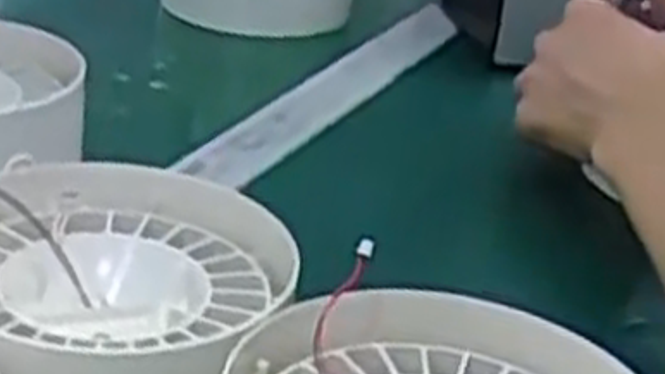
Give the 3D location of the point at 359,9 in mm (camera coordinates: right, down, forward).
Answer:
(20, -134, 1013)

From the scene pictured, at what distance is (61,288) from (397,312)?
0.131 meters

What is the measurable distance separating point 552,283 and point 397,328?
21.5 centimetres

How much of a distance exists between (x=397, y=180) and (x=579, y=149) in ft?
0.347

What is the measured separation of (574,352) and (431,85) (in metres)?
0.360

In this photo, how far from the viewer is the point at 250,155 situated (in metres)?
0.734

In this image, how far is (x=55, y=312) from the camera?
51.2cm

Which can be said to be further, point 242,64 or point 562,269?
point 242,64

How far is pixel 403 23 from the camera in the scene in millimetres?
1012

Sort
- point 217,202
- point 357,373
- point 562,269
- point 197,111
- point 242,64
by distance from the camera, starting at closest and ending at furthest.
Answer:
point 357,373 → point 217,202 → point 562,269 → point 197,111 → point 242,64

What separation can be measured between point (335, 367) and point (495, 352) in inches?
2.25

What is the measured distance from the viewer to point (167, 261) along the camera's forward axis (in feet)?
1.705

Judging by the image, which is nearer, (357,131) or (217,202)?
(217,202)

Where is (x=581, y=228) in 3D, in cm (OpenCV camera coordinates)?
(12.9, 2.2, 70.7)

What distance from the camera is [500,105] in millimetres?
790

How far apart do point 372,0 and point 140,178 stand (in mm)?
510

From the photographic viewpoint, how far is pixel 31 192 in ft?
1.798

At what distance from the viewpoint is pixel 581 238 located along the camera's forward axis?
698 mm

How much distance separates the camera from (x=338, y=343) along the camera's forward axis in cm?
47.1

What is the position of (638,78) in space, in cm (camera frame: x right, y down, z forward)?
(13.8, -4.9, 61.4)

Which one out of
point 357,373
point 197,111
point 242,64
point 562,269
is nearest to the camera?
point 357,373

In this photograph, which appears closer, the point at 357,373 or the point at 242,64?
the point at 357,373

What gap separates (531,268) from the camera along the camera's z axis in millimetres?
685
